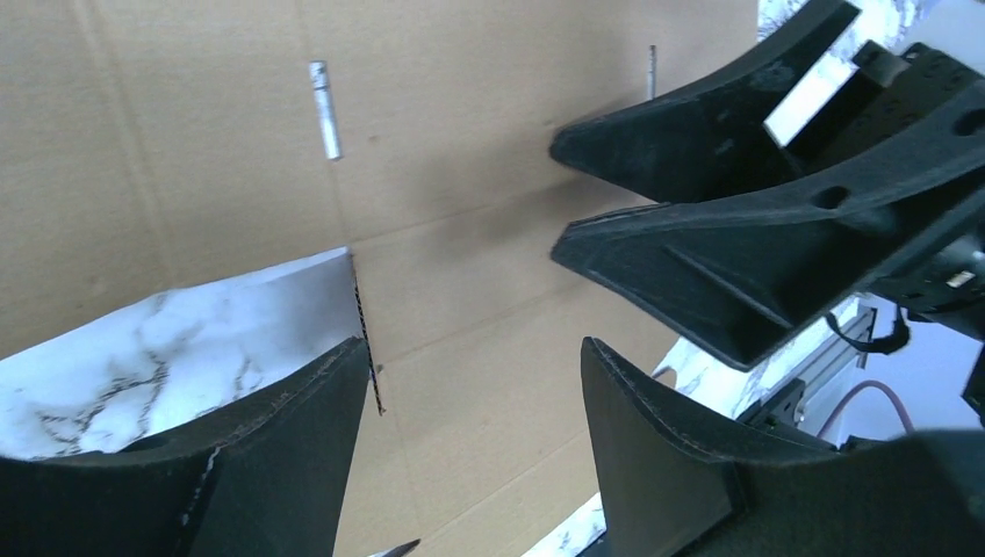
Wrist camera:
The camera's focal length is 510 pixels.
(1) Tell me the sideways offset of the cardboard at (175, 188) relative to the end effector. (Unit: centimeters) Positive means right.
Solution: -8.3
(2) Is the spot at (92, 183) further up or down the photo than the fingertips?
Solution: up
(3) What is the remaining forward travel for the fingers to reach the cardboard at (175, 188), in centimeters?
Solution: 3.0
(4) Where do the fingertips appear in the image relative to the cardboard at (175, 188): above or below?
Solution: below
